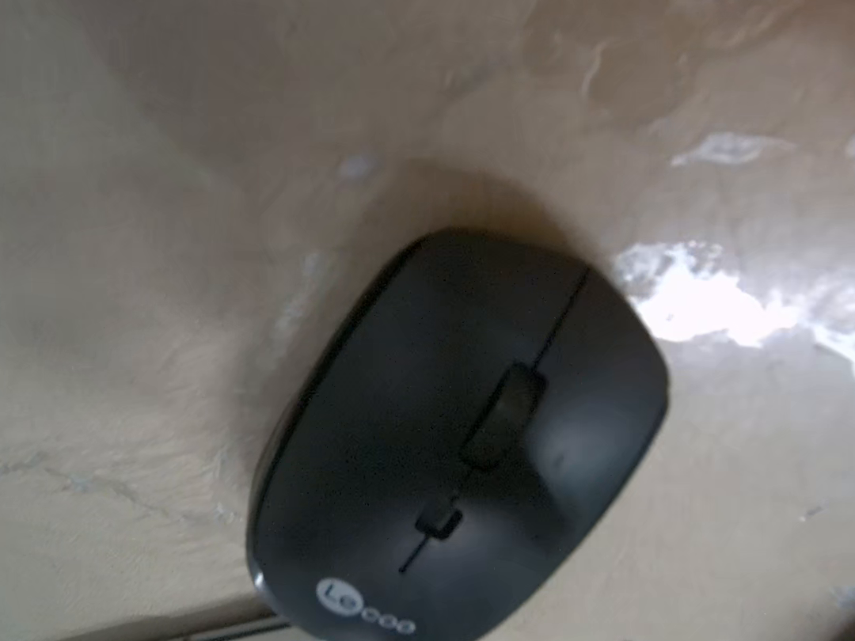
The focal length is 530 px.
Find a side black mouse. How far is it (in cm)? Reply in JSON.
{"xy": [465, 433], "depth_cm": 8.6}
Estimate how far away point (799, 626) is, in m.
0.134
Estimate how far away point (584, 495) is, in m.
0.092
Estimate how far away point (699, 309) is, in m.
0.092
